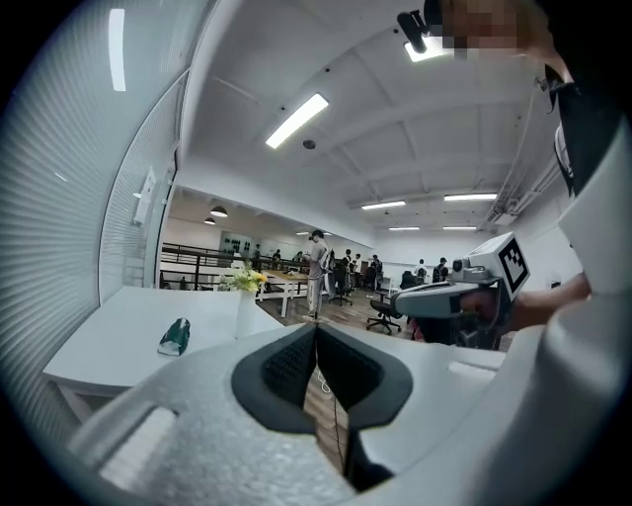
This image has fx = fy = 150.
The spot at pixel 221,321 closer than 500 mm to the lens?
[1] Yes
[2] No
2

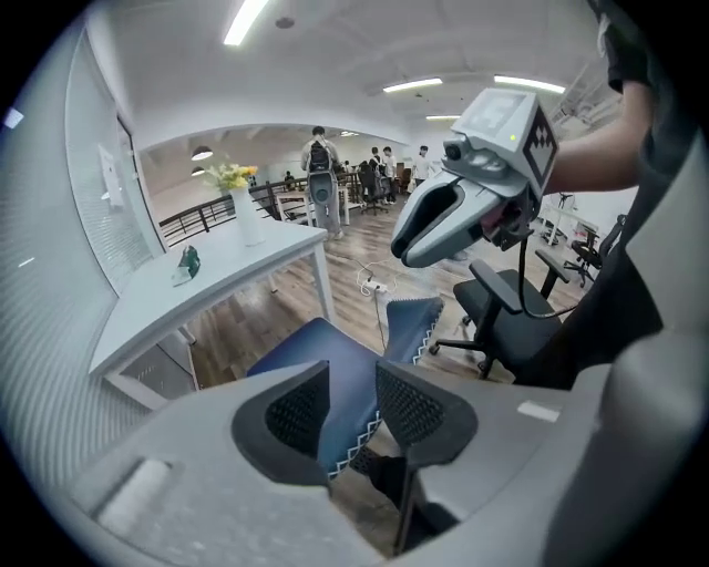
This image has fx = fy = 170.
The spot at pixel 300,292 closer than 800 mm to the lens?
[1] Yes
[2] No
2

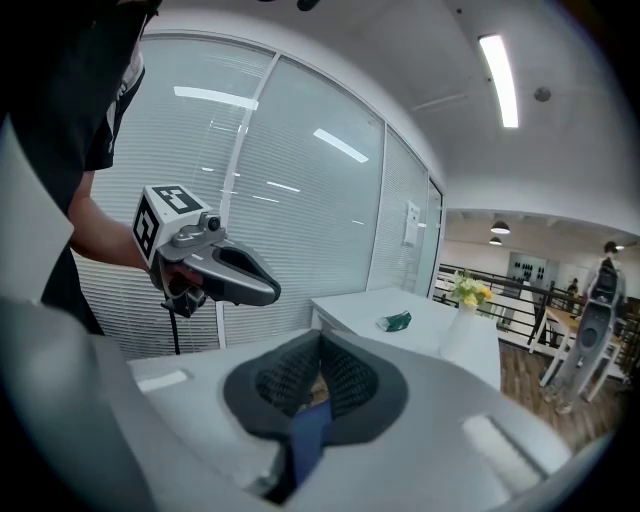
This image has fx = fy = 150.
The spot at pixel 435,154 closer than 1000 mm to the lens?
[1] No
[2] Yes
1

